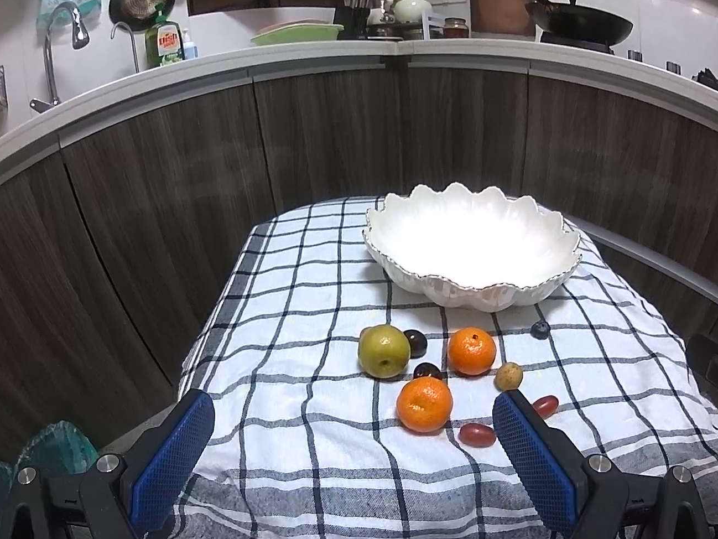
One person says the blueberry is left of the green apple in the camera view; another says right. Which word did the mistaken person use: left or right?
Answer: left
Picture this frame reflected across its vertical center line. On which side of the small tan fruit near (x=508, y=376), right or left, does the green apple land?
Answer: right
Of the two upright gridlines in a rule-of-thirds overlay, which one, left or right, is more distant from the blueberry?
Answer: left
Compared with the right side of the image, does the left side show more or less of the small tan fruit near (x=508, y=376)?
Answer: less
